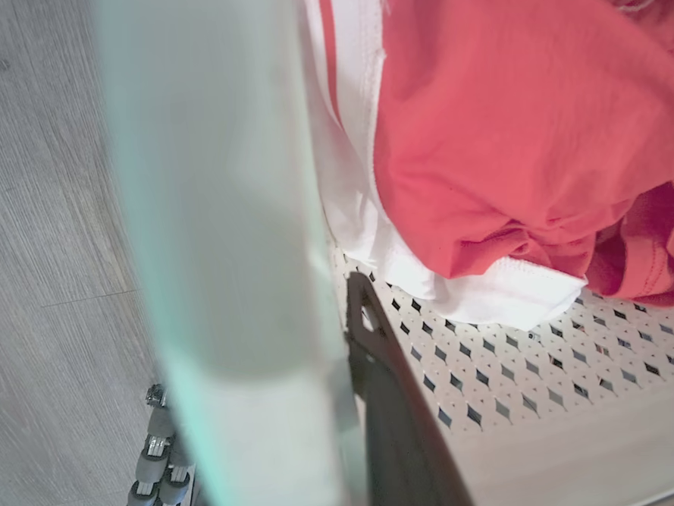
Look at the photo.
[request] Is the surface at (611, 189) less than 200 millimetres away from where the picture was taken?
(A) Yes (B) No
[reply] A
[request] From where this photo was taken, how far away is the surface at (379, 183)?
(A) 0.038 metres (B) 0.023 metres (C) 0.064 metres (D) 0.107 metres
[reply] D
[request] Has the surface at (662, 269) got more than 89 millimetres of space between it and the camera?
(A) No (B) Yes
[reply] B
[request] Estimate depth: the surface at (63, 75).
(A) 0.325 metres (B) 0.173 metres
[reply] A
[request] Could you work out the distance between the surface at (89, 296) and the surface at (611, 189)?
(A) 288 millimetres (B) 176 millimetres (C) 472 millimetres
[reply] C
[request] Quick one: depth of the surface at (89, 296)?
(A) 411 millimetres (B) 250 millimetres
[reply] A
